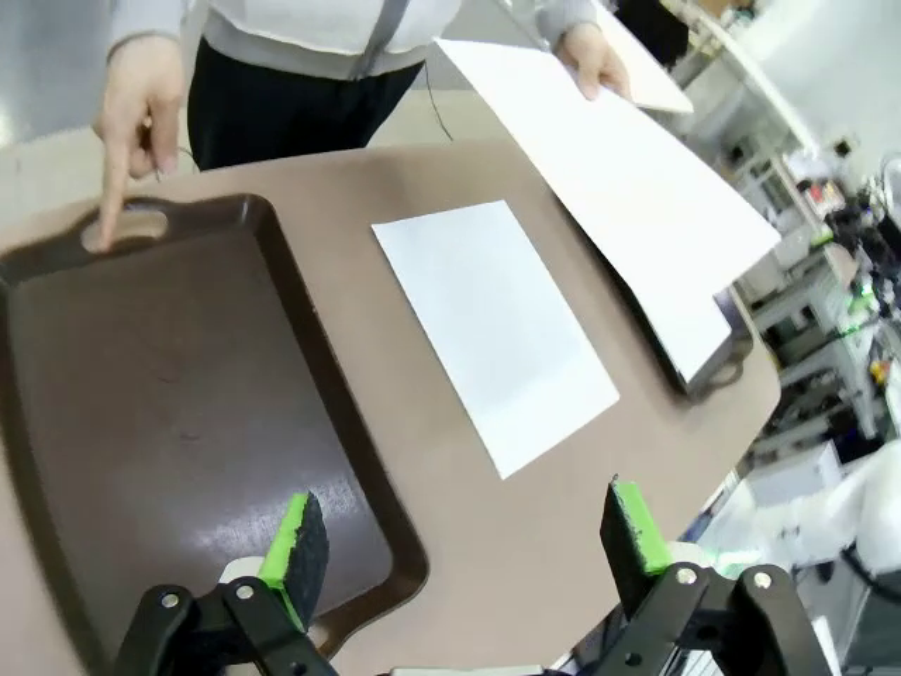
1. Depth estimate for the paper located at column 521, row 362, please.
Roughly 21.9 in.
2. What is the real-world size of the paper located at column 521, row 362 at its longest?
Roughly 11.6 in.
